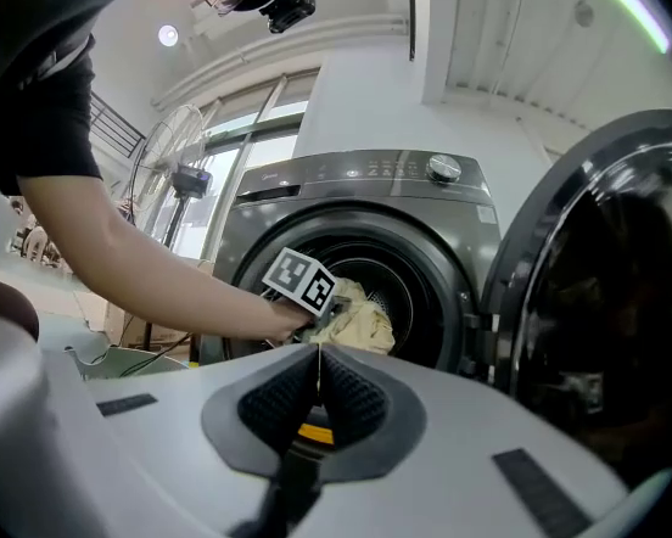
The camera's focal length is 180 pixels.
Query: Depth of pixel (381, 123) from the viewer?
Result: That's 129.8 centimeters.
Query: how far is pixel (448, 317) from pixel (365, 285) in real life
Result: About 49.9 centimeters, straight-line.
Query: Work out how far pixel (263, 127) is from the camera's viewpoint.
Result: 188.1 centimeters or so.
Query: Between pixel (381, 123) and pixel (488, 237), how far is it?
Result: Approximately 157.0 centimeters.
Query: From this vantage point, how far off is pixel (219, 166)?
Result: It's about 199.5 centimeters away.
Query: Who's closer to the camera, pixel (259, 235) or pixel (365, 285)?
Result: Pixel (259, 235) is closer to the camera.
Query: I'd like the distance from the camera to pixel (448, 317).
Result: 28.9 centimeters, roughly.
